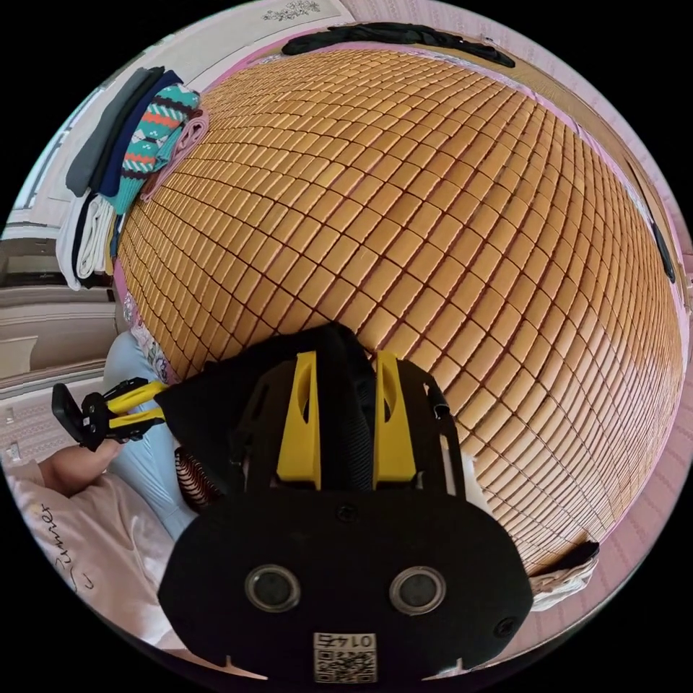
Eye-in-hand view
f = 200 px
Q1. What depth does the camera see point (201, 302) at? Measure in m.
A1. 0.202 metres

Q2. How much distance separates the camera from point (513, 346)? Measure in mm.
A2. 142 millimetres

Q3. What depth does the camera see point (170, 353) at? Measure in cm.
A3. 22.5 centimetres

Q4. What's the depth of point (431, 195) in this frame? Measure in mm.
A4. 144 millimetres

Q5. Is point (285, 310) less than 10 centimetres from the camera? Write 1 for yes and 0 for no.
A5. 0

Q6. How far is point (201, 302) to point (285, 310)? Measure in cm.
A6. 12.3 centimetres

